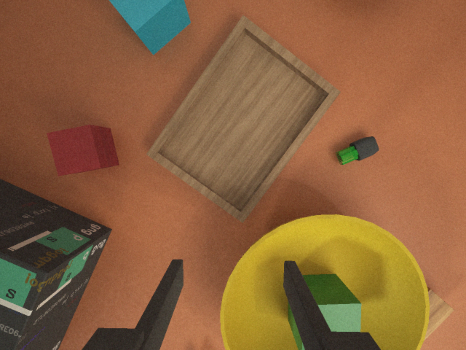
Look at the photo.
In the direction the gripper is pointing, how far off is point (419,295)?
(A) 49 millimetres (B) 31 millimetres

B

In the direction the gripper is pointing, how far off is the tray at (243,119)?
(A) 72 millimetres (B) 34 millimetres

A

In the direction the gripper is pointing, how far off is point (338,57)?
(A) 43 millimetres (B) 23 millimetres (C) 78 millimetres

C

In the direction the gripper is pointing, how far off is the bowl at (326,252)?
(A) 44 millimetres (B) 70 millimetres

B

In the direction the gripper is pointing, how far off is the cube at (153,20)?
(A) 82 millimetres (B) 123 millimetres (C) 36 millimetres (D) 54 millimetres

C

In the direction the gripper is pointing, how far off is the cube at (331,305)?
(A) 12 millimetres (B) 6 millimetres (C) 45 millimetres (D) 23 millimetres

D

